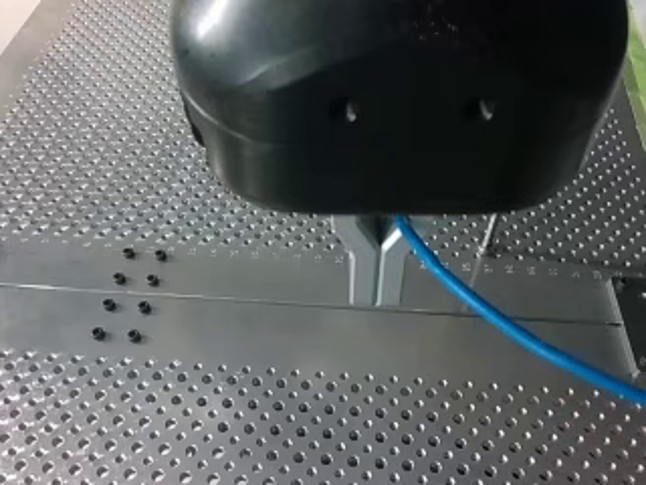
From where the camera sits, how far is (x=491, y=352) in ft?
1.67

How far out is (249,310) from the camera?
21.12 inches

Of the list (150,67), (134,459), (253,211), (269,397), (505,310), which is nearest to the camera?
(134,459)

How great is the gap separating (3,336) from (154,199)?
0.19 meters

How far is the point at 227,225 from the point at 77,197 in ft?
0.52

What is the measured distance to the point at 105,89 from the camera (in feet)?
2.48

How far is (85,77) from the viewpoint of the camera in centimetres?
77.1

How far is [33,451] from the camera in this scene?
0.45m

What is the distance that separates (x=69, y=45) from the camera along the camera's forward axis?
2.683 ft

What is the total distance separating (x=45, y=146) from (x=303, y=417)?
0.43 m

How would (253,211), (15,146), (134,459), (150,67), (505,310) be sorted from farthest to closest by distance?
(150,67) > (15,146) > (253,211) > (505,310) > (134,459)

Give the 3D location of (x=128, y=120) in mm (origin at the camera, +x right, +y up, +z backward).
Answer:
(-224, 141, -717)

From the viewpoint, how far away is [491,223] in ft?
1.84

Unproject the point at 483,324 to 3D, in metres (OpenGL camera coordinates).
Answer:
(0.139, -0.071, -0.529)

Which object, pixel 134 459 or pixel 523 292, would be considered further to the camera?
pixel 523 292

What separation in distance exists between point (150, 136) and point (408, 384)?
0.41 meters

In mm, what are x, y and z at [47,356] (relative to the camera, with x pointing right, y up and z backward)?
(-225, -94, -504)

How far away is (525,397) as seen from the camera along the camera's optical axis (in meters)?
0.48

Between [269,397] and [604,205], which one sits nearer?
[269,397]

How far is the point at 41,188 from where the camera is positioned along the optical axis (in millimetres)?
637

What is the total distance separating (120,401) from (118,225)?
194 mm

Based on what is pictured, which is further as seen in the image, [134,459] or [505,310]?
[505,310]

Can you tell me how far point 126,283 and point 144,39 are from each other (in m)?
0.42
